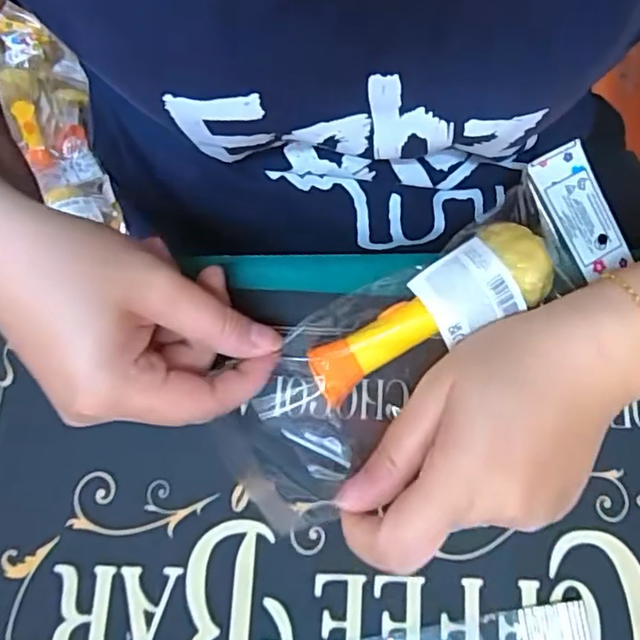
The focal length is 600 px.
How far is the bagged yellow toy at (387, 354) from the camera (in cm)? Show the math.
Endpoints: (241, 484), (597, 179)
Real size ≈ 22.0 cm
Size in pixels = √((597 - 241)² + (484 - 179)²) = 469 px
Depth = focal length · real size / size in pixels = 600 · 22.0 / 469 = 28.1 cm
